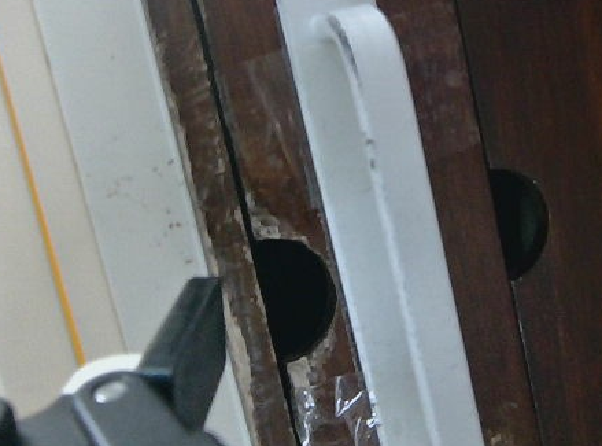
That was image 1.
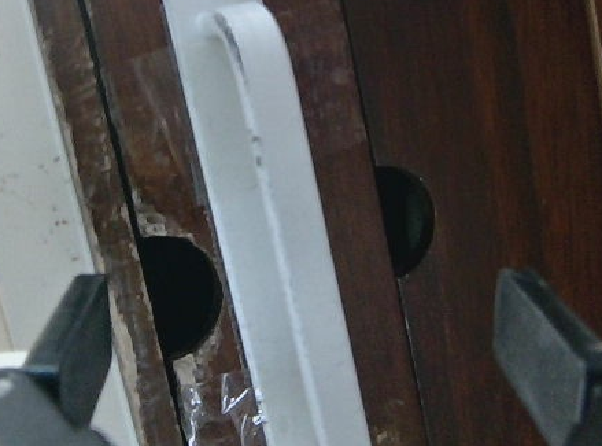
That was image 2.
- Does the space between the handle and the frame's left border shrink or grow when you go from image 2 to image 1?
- Grow
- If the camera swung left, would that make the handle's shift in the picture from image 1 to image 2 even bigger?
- No
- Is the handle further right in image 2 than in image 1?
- No
